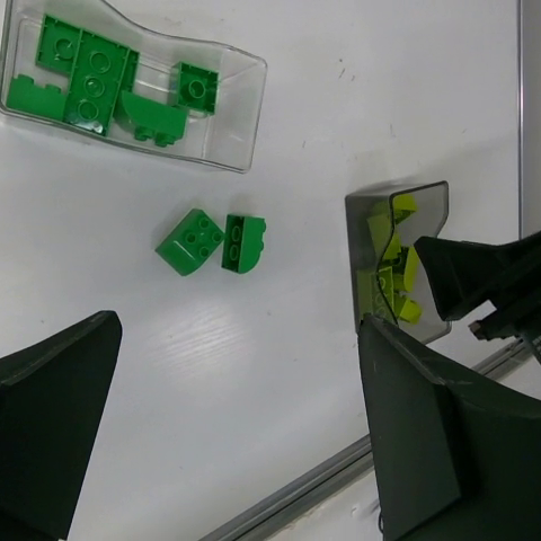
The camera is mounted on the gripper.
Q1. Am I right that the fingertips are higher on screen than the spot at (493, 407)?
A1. yes

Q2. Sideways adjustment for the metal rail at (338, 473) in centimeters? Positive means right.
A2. 11.1

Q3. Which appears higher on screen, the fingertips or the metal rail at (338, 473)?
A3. the fingertips

